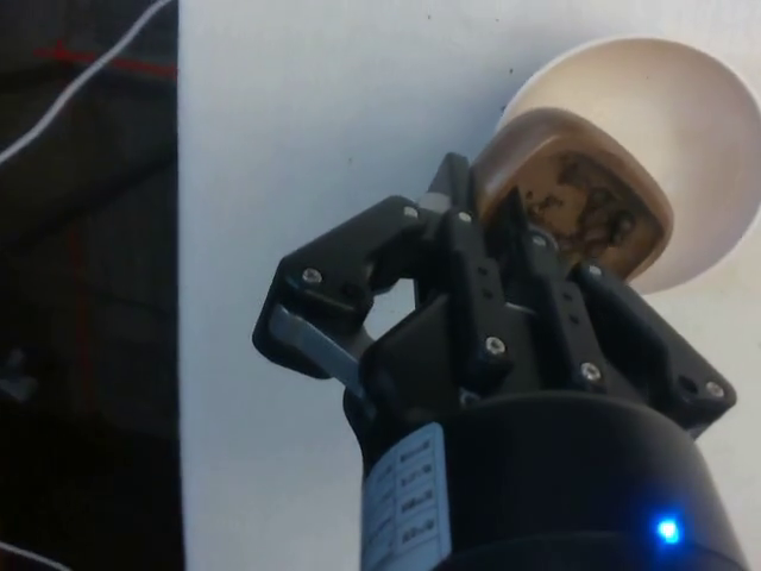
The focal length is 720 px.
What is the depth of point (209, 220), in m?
0.43
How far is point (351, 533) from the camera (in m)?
0.52
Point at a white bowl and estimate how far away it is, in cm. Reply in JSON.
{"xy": [664, 98], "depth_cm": 34.8}
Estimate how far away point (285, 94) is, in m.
0.39
